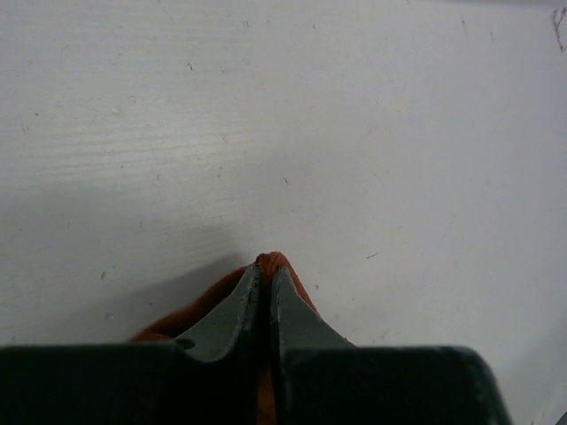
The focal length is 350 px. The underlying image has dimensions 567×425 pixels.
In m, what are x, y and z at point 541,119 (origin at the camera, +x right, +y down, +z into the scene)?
(0.259, -0.099, 0.350)

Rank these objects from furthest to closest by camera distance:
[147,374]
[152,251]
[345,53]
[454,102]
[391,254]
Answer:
[454,102] → [391,254] → [345,53] → [152,251] → [147,374]

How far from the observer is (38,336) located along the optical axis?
0.137 meters

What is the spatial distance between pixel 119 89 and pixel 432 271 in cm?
24.0

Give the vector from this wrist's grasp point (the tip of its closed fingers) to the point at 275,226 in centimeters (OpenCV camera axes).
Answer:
(0.1, -1.8, 4.4)

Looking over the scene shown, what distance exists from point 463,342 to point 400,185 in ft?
0.507

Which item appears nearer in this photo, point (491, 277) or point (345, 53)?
point (345, 53)

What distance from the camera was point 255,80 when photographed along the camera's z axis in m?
0.183

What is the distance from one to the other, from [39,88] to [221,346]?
131mm

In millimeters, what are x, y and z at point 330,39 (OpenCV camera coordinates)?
(25, -106, 207)

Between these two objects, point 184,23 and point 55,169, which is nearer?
point 55,169

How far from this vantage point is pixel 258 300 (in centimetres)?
10.6

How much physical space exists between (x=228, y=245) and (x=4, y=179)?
3.75 inches

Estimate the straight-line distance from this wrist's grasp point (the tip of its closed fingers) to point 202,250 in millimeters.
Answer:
42

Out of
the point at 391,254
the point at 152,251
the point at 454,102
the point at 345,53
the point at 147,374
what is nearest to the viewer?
the point at 147,374

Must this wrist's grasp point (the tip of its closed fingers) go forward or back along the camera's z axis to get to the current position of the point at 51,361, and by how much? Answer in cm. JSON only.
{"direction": "back", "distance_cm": 11.6}

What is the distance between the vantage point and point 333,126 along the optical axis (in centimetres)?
21.1

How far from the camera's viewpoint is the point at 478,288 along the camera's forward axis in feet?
0.988

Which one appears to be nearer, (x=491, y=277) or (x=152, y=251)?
(x=152, y=251)

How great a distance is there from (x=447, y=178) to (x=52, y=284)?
0.265 m

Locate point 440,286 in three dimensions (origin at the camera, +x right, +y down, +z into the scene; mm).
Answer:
(120, 56, 272)

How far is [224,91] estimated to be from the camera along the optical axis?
174 mm

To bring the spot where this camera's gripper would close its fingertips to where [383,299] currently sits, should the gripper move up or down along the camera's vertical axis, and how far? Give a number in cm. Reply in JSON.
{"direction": "down", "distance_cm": 3.4}

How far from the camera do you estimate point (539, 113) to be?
348 mm

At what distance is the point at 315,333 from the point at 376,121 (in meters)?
0.183

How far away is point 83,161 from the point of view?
143 mm

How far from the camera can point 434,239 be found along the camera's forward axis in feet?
0.871
